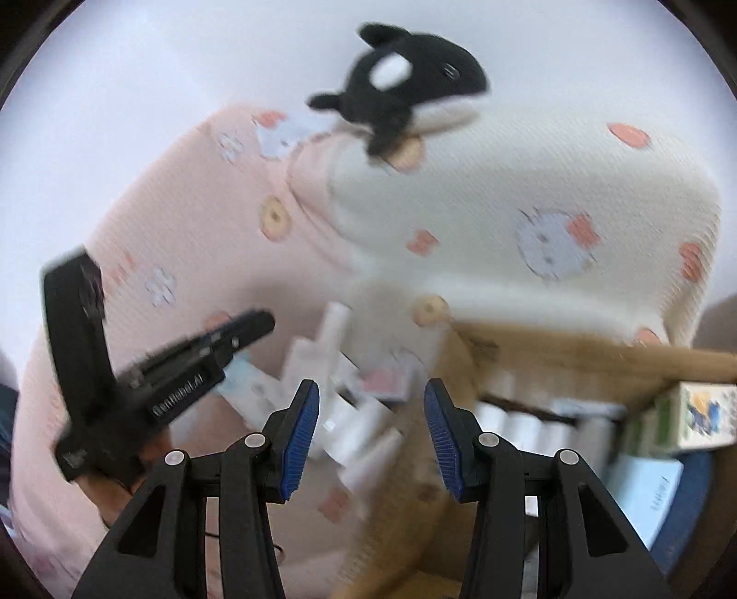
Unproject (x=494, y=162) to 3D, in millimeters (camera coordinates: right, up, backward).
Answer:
(131, 158, -249)

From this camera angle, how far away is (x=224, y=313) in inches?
16.46

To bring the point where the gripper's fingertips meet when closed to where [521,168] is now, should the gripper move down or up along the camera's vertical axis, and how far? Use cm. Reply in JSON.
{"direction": "up", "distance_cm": 18.5}

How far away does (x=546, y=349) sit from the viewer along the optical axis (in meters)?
0.176

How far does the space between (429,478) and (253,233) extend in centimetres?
43.9

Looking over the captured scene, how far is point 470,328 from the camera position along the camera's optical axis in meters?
0.193

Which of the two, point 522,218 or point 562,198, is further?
point 522,218

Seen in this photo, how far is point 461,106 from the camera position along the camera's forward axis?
219 mm

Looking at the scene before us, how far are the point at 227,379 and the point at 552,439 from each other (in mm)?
443

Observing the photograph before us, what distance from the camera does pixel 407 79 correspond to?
8.40 inches

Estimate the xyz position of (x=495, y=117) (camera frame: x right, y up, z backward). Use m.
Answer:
(0.143, 0.221, -0.244)

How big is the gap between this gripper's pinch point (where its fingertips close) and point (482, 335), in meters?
0.106

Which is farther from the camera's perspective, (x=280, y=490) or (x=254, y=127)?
(x=254, y=127)

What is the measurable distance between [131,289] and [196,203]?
0.551 ft

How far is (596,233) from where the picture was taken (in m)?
0.242

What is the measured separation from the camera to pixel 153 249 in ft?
1.046

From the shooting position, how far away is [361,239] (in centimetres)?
45.9

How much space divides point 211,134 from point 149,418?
0.468 m

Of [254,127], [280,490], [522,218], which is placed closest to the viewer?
[280,490]

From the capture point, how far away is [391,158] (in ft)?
1.011

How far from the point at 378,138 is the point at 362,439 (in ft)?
1.217

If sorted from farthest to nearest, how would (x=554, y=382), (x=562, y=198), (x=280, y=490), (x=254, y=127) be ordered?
1. (x=254, y=127)
2. (x=562, y=198)
3. (x=554, y=382)
4. (x=280, y=490)

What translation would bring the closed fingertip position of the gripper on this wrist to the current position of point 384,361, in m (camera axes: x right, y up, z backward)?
(0.020, -0.040, -0.300)

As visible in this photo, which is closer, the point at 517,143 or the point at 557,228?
the point at 517,143

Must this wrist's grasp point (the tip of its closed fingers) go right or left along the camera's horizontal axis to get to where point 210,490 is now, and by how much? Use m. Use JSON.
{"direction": "left", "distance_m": 0.048}

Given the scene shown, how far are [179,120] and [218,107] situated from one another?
0.287 ft

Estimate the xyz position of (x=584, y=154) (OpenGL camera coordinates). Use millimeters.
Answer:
(212, 155, -188)
